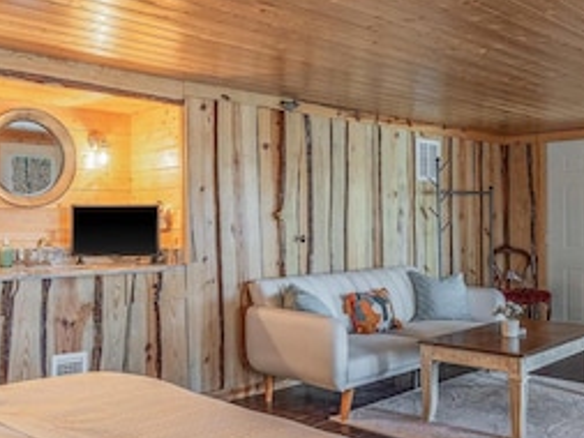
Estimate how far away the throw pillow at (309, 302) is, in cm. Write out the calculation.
Edge pixels: (281, 299), (330, 312)
True size: about 32.9 cm
Apparent size = sqrt((330 - 281)^2 + (312 - 299)^2) = 51 px
Focal length: about 690 px
Depth = focal length * true size / apparent size = 690 * 32.9 / 51 = 445.1 cm
